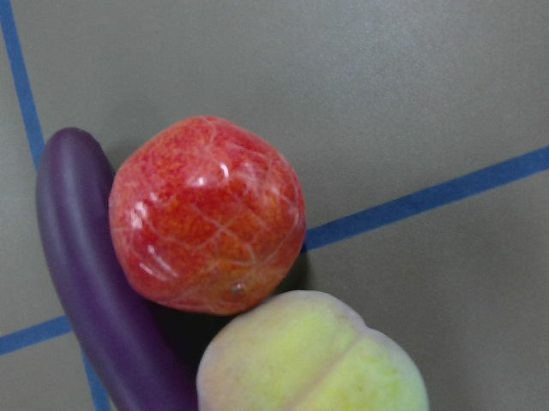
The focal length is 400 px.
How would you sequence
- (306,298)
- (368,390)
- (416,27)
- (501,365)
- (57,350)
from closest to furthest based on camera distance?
(368,390), (306,298), (501,365), (416,27), (57,350)

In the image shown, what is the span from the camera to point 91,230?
181 millimetres

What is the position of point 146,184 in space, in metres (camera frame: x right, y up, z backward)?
(-0.043, 0.007, -0.133)

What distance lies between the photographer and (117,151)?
0.221 metres

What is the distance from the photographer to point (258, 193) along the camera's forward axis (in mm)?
134

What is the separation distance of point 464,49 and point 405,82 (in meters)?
0.031

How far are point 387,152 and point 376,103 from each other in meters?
0.025

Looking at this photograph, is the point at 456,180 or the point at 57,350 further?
the point at 57,350

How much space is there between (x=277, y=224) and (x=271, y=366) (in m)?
0.046

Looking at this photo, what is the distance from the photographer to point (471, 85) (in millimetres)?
183

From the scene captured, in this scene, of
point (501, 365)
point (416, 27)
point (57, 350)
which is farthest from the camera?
point (57, 350)

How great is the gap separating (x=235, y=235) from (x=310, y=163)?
0.255 feet

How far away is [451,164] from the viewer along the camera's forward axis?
0.593 feet

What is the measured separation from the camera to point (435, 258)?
178mm

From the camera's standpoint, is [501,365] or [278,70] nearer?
[501,365]

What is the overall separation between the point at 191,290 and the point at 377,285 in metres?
0.089

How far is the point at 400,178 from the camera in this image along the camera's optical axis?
185mm

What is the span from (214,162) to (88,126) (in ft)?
0.436

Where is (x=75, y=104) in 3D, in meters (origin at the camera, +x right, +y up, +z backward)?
(-0.117, 0.059, -0.231)

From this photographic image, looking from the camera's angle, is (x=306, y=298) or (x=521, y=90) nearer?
(x=306, y=298)

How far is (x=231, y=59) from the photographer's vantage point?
21.1cm

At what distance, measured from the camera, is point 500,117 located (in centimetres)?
17.9

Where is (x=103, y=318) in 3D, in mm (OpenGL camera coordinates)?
(-74, -50, -171)
